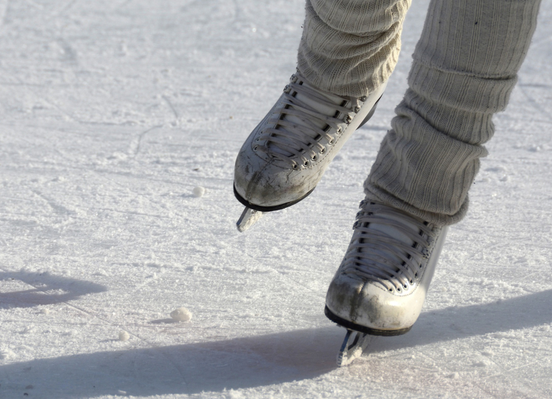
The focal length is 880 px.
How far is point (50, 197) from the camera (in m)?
1.226
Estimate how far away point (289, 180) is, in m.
0.974
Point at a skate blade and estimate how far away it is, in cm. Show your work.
Position in the image: (352, 347)
Opposite edges: (337, 366), (364, 333)
Size in pixels = sqrt((364 - 337)^2 + (366 - 333)^2) = 43 px
Actual size ≈ 4.3 cm
Distance = focal length * actual size / size in pixels = 880 * 4.3 / 43 = 88.0 cm
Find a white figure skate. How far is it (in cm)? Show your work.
Position in the image: (383, 274)
Opposite edges: (343, 363), (410, 215)
Size in pixels = sqrt((410 - 343)^2 + (363 - 215)^2) = 162 px
Actual size ≈ 16.6 cm
Distance = focal length * actual size / size in pixels = 880 * 16.6 / 162 = 90.2 cm
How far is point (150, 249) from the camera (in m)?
1.102
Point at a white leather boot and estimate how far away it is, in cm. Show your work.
Position in the image: (297, 144)
Opposite edges: (240, 201), (383, 84)
Size in pixels = sqrt((383 - 240)^2 + (201 - 84)^2) = 185 px
Actual size ≈ 20.9 cm
Distance = focal length * actual size / size in pixels = 880 * 20.9 / 185 = 99.4 cm
